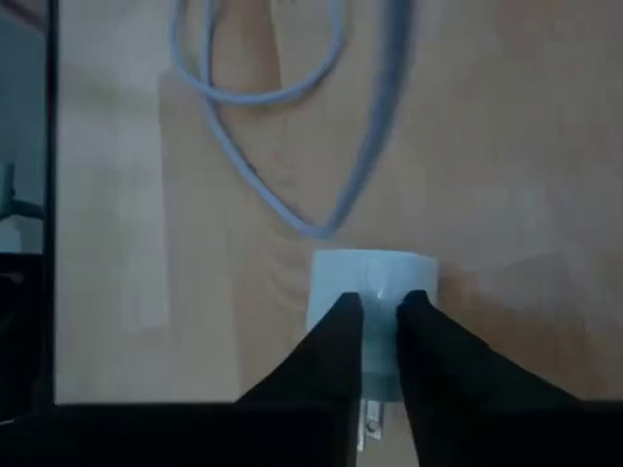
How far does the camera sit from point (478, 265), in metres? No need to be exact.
0.11 m.
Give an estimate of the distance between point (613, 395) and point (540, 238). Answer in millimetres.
39 mm.
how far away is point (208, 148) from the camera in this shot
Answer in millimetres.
178 mm.
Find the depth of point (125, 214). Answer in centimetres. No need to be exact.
21 cm.
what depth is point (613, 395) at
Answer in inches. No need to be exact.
4 in.
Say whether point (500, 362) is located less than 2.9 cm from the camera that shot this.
No.
